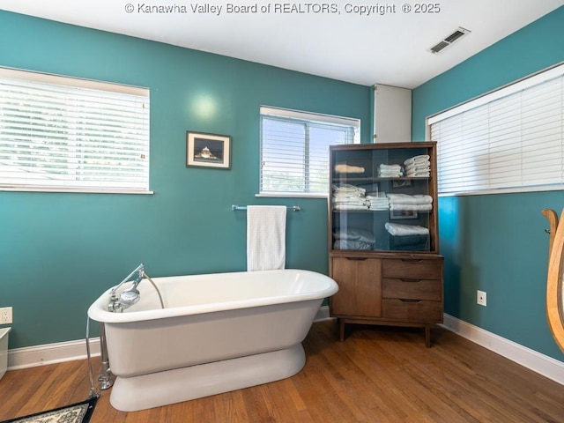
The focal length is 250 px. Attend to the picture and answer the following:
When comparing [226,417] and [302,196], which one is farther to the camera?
[302,196]

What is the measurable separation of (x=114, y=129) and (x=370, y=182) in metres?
2.22

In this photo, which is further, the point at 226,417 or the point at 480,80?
the point at 480,80

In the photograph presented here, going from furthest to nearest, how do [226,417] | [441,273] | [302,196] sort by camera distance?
[302,196] → [441,273] → [226,417]

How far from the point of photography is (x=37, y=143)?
1804 millimetres

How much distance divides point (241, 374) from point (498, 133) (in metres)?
2.60

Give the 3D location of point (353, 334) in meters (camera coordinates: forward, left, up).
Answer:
(2.24, -0.63, -1.09)

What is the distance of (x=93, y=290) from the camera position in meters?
1.88

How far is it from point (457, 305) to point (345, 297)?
1.07 m

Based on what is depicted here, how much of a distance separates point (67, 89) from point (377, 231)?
2.74m

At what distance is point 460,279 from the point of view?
2.27 metres

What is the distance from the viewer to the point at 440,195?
2.49 meters

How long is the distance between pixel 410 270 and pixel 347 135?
1530 millimetres

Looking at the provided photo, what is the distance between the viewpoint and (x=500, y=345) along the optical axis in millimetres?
1917

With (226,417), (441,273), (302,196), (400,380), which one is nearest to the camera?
(226,417)

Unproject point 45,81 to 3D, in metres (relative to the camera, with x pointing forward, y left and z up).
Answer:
(1.81, 1.69, 0.93)

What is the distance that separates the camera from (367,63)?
2.29 m

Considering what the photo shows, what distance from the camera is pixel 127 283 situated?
70.4 inches

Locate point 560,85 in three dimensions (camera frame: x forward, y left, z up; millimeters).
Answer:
(1646, -1812, 816)

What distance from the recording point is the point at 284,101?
240 centimetres

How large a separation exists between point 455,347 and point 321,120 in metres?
2.31

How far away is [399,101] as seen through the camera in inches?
108

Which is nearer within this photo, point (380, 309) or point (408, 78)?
point (380, 309)
